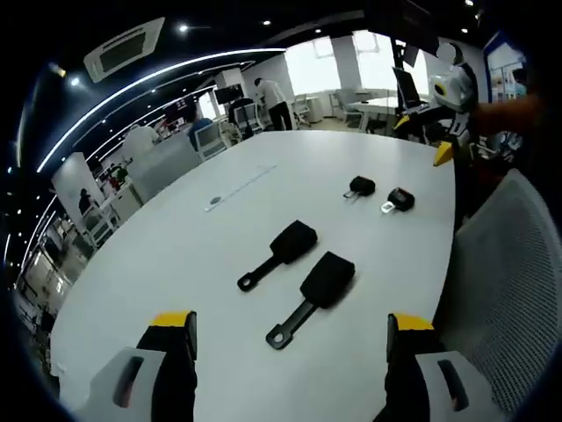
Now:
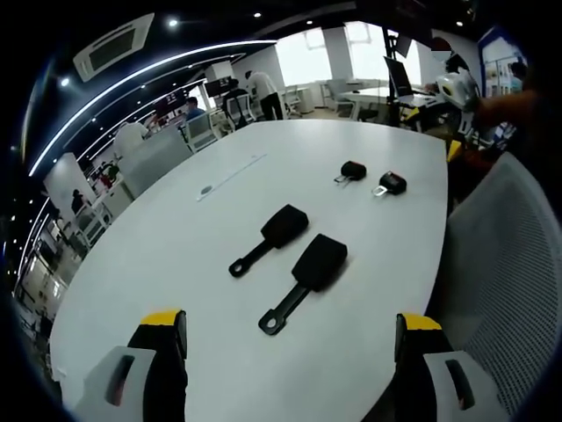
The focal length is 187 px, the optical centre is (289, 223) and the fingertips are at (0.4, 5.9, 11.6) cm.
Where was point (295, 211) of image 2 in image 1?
[304, 227]
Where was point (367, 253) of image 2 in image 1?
[373, 271]
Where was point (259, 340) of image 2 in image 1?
[266, 354]
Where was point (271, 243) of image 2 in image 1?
[280, 258]
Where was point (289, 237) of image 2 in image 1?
[297, 253]
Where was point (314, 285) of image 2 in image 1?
[322, 301]
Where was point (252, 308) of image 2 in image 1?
[259, 322]
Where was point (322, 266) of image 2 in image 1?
[330, 283]
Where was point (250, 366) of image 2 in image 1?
[257, 377]
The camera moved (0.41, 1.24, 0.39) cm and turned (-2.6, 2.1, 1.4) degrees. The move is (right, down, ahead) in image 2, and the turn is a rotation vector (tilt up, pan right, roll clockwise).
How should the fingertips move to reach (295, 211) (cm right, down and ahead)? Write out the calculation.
Match in image 1: (304, 227)
Lens distortion: small
With the camera's turn undone = (304, 227) rotated by (2.6, -2.1, -1.4) degrees = (297, 218)
Disparity in y = 218 - 211 = 7 px, too small to triangulate
Depth by eye ~ 31.4 cm
Right of the camera = (x - centre x) * depth / focal length = (295 - 289) * 31.4 / 187 = 1.0 cm
Down from the camera = (y - centre y) * depth / focal length = (211 - 223) * 31.4 / 187 = -2.0 cm
From the fingertips = (right, down, depth) - fingertips = (1.0, -2.0, 31.4) - (0.4, 5.9, 11.6) = (0.6, -7.9, 19.8) cm
Between the fingers? no
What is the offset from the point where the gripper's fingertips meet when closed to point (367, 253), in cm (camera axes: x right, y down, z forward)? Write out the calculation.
Match in image 1: (373, 271)
Lens distortion: small
With the camera's turn undone = (373, 271) rotated by (2.6, -2.1, -1.4) degrees = (365, 259)
Disparity in y = 259 - 253 = 6 px, too small to triangulate
Depth by eye ~ 25.9 cm
Right of the camera ~ 11.6 cm
Down from the camera ~ 4.4 cm
From the fingertips = (right, down, depth) - fingertips = (11.6, 4.4, 25.9) - (0.4, 5.9, 11.6) = (11.2, -1.5, 14.3) cm
Between the fingers? no
